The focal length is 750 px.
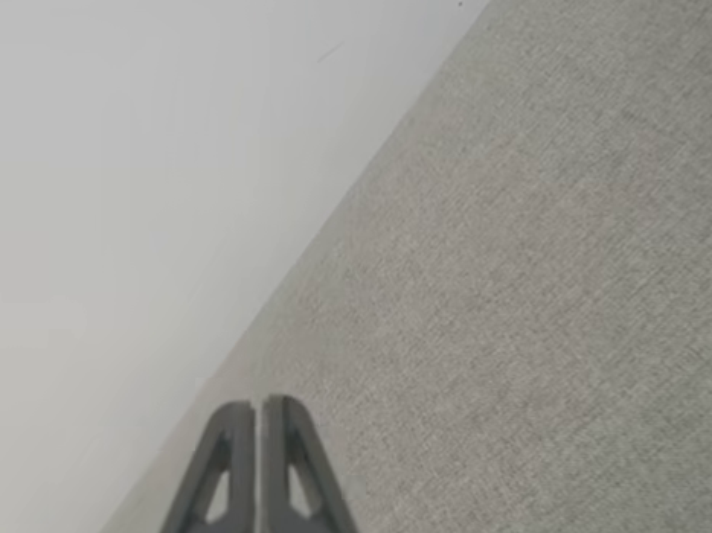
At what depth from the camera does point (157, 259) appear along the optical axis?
617mm

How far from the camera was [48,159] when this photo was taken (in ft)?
1.831

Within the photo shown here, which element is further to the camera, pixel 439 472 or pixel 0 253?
pixel 0 253

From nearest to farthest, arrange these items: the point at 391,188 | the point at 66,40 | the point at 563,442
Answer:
1. the point at 563,442
2. the point at 391,188
3. the point at 66,40

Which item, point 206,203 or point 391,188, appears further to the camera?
point 206,203

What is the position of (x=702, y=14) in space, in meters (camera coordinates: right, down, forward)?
(0.104, -0.077, 0.249)

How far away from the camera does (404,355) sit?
0.283 meters

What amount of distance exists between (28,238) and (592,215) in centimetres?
48.0

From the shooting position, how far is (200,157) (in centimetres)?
58.7

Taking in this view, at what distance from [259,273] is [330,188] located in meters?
0.095

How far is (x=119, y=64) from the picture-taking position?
0.541 m

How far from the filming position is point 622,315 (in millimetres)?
214

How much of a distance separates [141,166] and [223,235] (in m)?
0.089

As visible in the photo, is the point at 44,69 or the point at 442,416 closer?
the point at 442,416

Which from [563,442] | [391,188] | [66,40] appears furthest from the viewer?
[66,40]

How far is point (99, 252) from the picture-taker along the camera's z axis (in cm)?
60.3

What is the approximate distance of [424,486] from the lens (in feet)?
0.788

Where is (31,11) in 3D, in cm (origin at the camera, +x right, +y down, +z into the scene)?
(-23.1, -18.3, 51.1)

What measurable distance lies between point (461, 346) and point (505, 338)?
20 mm

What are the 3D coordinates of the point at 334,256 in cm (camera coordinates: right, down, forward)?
(-1.2, -0.5, 38.6)

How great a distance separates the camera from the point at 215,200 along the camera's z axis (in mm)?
604

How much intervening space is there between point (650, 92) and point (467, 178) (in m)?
0.081

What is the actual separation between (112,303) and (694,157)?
0.508 meters
